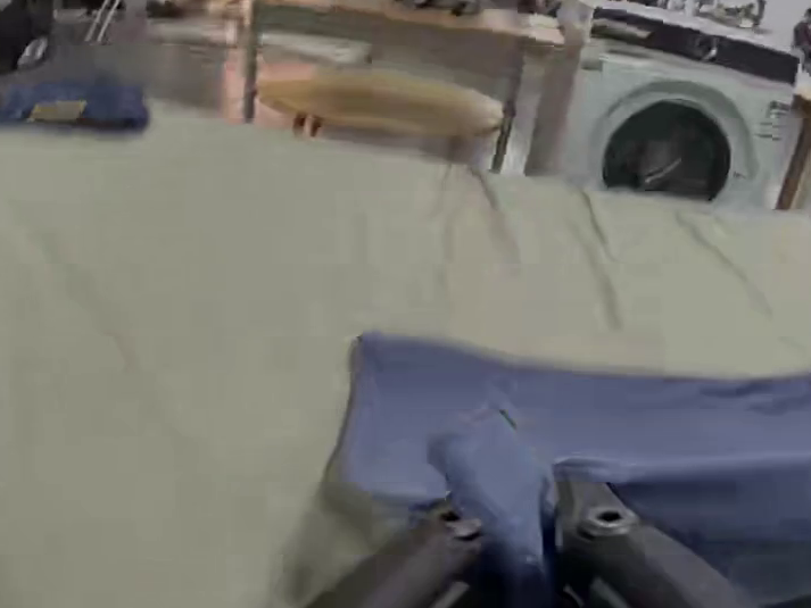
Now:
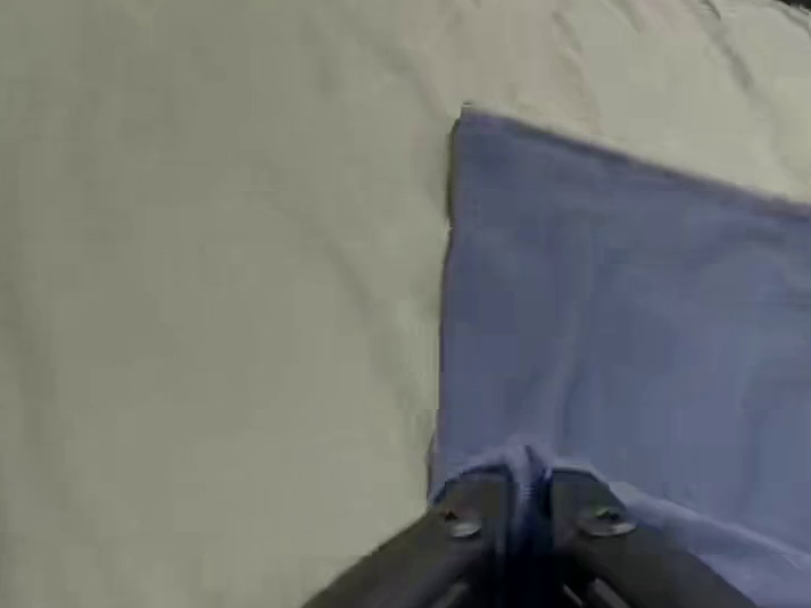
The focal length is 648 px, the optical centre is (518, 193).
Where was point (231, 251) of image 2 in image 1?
[145, 540]
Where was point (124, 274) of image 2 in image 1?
[65, 559]
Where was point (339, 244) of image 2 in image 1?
[230, 532]
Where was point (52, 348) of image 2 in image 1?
out of view
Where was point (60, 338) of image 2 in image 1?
out of view
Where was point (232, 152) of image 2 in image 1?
[143, 447]
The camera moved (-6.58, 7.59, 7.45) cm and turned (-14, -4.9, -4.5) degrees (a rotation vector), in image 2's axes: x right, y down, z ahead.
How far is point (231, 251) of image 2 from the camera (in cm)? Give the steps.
In image 1: (145, 540)
Lens distortion: too large to triangulate
Depth ≈ 27.2 cm
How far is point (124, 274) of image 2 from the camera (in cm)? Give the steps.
In image 1: (65, 559)
Lens distortion: too large to triangulate
Depth ≈ 24.4 cm
